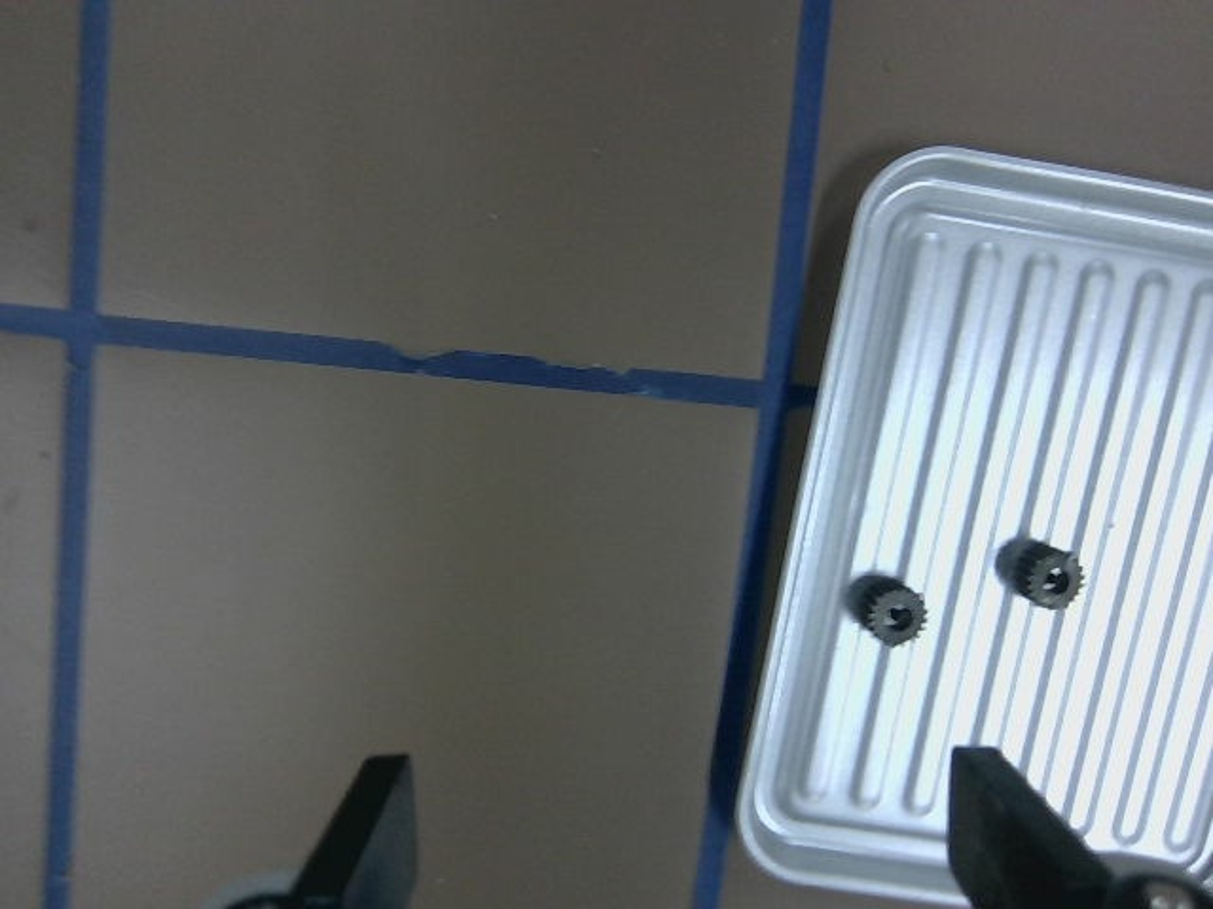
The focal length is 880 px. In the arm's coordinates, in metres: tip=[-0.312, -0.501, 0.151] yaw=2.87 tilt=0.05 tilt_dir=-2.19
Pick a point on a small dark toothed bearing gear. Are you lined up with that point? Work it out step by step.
Small dark toothed bearing gear: pixel (891, 606)
Spot straight below the gripper: (637, 587)
Gap right in the image ≈ 0.089 m
Gap up in the image ≈ -0.006 m
Image right, in the arm's axes = (cos(yaw), sin(yaw)) = (cos(2.87), sin(2.87)) = (-0.963, 0.268)
Image up, in the arm's axes = (-sin(yaw), cos(yaw)) = (-0.268, -0.963)
Move = gap right × image right + gap up × image up = 0.089 × (-0.963, 0.268) + (-0.006) × (-0.268, -0.963) = (-0.084, 0.030) m
New position = tip + move = (-0.312, -0.501) + (-0.084, 0.030) = (-0.396, -0.471) m
Length of the move = √((-0.084)² + 0.030²) = 0.089 m
Lined up (within 0.02 m)? 0.089 ≥ 0.02, so no
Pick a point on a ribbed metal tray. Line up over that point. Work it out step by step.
Ribbed metal tray: pixel (1016, 389)
Spot straight below the gripper: (637, 587)
Gap right in the image ≈ 0.135 m
Gap up in the image ≈ 0.069 m
Image right, in the arm's axes = (cos(yaw), sin(yaw)) = (cos(2.87), sin(2.87)) = (-0.963, 0.268)
Image up, in the arm's axes = (-sin(yaw), cos(yaw)) = (-0.268, -0.963)
Move = gap right × image right + gap up × image up = 0.135 × (-0.963, 0.268) + 0.069 × (-0.268, -0.963) = (-0.148, -0.030) m
New position = tip + move = (-0.312, -0.501) + (-0.148, -0.030) = (-0.460, -0.531) m
Length of the move = √((-0.148)² + (-0.030)²) = 0.151 m
Lined up already (within 0.02 m)? 0.151 ≥ 0.02, so no
